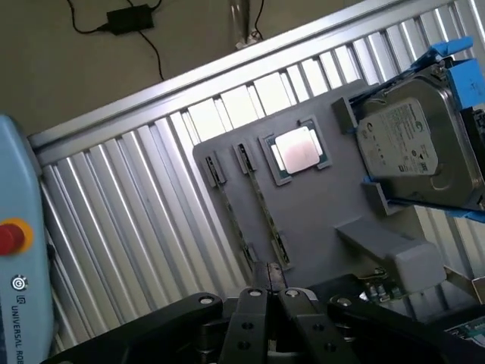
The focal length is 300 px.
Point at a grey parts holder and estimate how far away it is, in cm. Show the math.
Position in the image: (280, 216)
Endpoints: (225, 230), (366, 173)
Apparent span = √((366 - 225)² + (230 - 173)²) = 152 px
Real span ≈ 17.0 cm
Depth = focal length · real span / apparent span = 300 · 17.0 / 152 = 33.6 cm
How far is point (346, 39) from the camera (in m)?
0.332
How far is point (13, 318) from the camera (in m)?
0.306
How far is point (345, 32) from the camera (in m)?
0.332
